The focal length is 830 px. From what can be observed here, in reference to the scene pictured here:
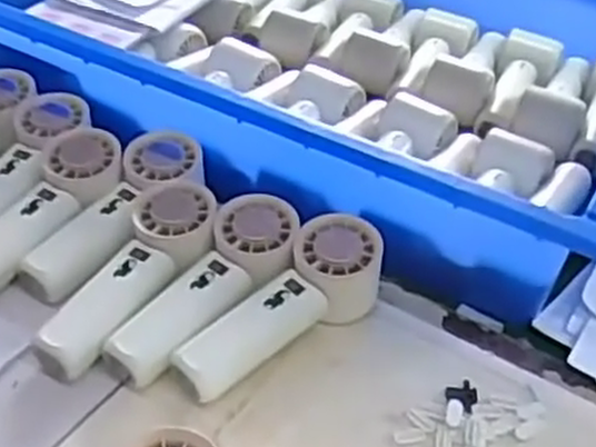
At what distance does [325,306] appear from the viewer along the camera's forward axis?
54.4 centimetres

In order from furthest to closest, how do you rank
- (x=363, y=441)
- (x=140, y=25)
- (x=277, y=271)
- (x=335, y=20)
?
(x=335, y=20), (x=140, y=25), (x=277, y=271), (x=363, y=441)

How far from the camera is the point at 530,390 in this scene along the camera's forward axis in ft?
1.744

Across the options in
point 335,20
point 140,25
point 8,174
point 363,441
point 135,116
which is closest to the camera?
point 363,441

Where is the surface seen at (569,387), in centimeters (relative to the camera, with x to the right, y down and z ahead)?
(17.5, 10.5, 53.7)

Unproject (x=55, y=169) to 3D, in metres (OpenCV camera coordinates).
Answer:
(-0.182, -0.041, 0.618)

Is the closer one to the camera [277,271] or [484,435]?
[484,435]

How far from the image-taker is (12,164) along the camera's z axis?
0.639 meters

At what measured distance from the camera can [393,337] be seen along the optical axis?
1.816ft

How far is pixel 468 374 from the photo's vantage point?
1.762 feet

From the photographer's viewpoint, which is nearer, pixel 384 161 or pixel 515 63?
pixel 384 161

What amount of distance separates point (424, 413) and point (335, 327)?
0.275 feet

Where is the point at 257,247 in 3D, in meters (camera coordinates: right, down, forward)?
(-0.027, 0.016, 0.558)

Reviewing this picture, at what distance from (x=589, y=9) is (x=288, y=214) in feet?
1.592

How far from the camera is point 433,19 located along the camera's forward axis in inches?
34.93

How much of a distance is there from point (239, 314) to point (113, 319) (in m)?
0.080

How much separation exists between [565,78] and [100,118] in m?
0.460

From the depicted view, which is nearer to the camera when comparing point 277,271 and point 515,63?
point 277,271

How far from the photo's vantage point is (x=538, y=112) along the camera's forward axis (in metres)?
0.756

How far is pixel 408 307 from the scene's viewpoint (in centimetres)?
58.4

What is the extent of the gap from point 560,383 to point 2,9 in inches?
22.09

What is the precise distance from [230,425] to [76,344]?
0.352 feet

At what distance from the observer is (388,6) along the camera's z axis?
36.15 inches
